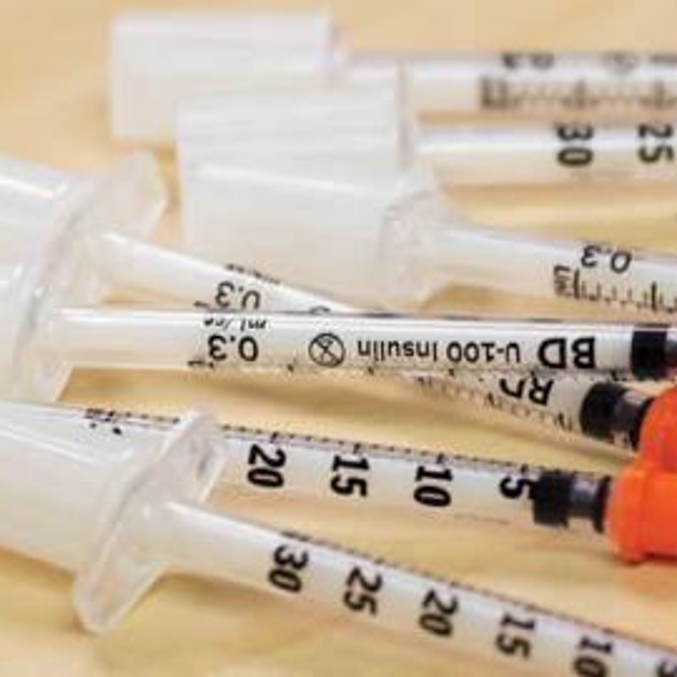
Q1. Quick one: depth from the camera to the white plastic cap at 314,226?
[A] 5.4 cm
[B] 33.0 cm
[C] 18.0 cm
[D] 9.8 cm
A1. [B]

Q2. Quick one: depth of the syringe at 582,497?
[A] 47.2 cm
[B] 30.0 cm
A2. [B]

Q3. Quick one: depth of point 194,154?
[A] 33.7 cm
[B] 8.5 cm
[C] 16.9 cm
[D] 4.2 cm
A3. [A]

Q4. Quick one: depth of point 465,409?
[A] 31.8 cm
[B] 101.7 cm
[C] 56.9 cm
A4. [A]

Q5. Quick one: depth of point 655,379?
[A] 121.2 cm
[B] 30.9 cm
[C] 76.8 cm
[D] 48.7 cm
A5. [B]

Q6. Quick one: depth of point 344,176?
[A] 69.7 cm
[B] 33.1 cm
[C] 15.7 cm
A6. [B]

